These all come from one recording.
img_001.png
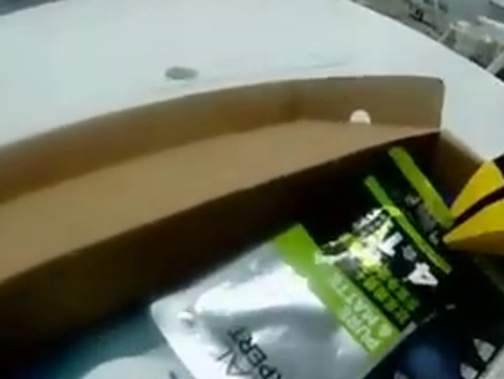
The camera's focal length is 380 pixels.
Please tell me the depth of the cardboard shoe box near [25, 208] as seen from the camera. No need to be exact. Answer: Close to 20 cm.
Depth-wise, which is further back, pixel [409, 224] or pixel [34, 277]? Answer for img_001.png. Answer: Pixel [409, 224], it's more distant.
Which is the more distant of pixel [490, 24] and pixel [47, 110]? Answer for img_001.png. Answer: Pixel [490, 24] is the more distant one.
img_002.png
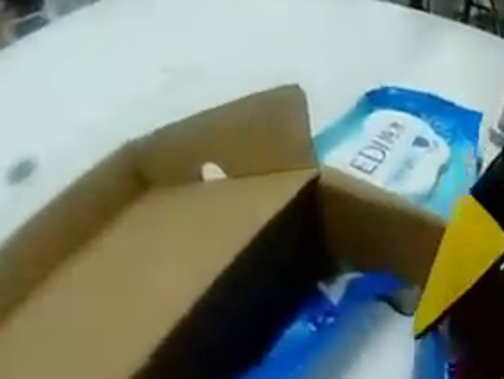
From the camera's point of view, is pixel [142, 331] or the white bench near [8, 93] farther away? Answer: It would be the white bench near [8, 93].
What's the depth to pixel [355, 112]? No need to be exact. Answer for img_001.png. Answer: It's about 30 cm away.
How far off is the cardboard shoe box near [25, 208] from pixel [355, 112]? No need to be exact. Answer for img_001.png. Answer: ~25 cm
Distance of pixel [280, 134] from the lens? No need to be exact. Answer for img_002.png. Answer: Estimated at 17 cm.
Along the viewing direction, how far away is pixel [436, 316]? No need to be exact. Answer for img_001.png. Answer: 16 cm.
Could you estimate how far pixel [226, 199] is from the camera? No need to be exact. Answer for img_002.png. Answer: Roughly 18 cm from the viewpoint.
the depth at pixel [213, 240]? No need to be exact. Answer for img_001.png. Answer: It's about 16 cm away.
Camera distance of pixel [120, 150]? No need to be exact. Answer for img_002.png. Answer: Approximately 26 cm.
